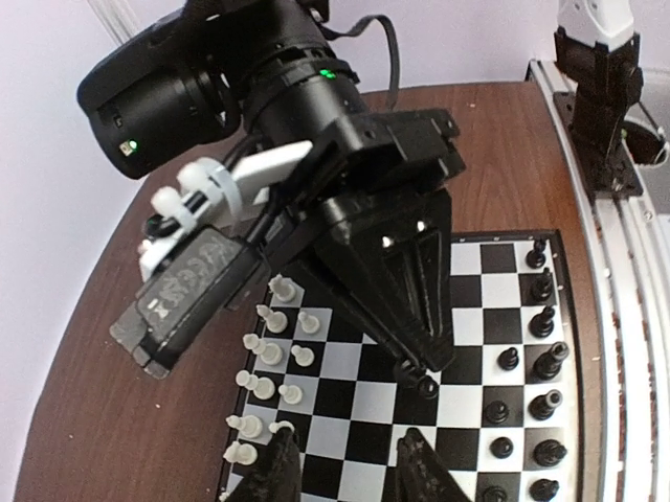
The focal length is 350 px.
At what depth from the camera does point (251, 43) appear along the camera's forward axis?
13.8 centimetres

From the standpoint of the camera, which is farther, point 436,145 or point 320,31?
point 320,31

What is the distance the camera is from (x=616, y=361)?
0.218 m

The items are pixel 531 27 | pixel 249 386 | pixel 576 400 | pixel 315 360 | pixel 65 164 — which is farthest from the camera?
pixel 65 164

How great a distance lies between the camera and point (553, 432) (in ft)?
0.644

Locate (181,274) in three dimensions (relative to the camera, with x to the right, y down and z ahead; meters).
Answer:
(-0.048, 0.004, 0.097)

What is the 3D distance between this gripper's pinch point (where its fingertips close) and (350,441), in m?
0.167

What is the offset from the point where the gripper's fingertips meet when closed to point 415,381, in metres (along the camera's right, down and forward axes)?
(0.029, -0.001, 0.052)

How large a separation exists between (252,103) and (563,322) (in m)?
0.259

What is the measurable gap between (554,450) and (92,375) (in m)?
0.515

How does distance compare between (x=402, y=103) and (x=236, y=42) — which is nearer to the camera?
(x=236, y=42)

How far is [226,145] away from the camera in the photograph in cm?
56.3

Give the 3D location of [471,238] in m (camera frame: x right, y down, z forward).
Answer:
(0.114, -0.020, 0.304)

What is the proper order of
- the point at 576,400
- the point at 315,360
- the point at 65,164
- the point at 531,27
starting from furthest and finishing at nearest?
1. the point at 65,164
2. the point at 531,27
3. the point at 315,360
4. the point at 576,400

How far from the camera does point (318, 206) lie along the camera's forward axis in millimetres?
123

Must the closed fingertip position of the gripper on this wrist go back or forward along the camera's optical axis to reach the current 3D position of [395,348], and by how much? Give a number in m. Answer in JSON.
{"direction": "forward", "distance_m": 0.059}

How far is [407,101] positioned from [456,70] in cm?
11.0

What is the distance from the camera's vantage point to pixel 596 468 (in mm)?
182

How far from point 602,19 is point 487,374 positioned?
309 mm

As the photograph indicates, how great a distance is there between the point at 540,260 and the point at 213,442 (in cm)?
33.2

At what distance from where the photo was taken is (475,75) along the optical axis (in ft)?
1.615

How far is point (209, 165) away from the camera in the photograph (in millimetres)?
102

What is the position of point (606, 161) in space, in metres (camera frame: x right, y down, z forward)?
(0.285, -0.109, 0.303)

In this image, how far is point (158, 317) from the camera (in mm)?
89

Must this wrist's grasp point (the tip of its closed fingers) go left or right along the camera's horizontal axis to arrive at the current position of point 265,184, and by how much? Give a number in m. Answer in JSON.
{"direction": "left", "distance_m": 0.030}

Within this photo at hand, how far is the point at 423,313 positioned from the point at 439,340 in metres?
0.014

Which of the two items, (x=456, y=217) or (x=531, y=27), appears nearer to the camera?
(x=456, y=217)
